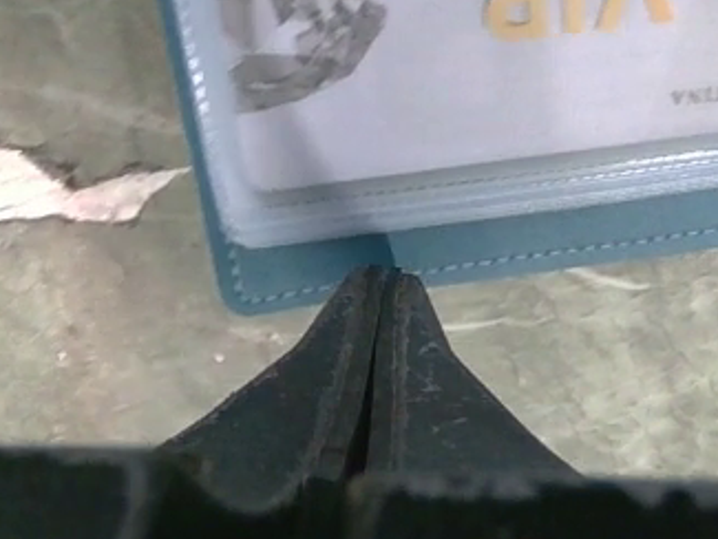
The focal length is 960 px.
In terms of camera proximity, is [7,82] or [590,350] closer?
[7,82]

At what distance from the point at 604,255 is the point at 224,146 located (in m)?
0.064

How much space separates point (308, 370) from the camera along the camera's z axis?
0.103 metres

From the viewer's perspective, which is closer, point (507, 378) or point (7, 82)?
point (7, 82)

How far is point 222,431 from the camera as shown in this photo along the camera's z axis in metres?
0.086

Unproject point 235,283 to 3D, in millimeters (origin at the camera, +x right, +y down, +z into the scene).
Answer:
(-19, 2, 154)

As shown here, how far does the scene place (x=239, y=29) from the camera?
0.129 metres

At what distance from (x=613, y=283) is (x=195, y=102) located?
7.9cm

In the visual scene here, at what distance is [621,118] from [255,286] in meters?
0.063

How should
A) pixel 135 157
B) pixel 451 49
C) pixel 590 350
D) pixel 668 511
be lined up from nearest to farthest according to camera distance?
pixel 668 511, pixel 451 49, pixel 135 157, pixel 590 350

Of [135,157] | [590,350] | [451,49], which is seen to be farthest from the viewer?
[590,350]

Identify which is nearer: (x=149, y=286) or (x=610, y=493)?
(x=610, y=493)

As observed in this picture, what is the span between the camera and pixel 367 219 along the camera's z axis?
144 millimetres

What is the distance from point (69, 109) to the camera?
0.147 m

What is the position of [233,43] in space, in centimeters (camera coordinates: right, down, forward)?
(-1.7, -3.1, 12.9)

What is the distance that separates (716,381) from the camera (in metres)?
0.178

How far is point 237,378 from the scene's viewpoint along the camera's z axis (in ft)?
0.564

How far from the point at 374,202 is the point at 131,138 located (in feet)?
0.131

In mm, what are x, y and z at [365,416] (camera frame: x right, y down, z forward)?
(1, 14, 92)

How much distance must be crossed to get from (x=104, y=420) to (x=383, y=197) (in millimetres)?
70

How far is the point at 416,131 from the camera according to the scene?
0.446ft

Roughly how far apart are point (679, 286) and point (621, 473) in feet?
0.150

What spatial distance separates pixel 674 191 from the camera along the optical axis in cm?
14.7
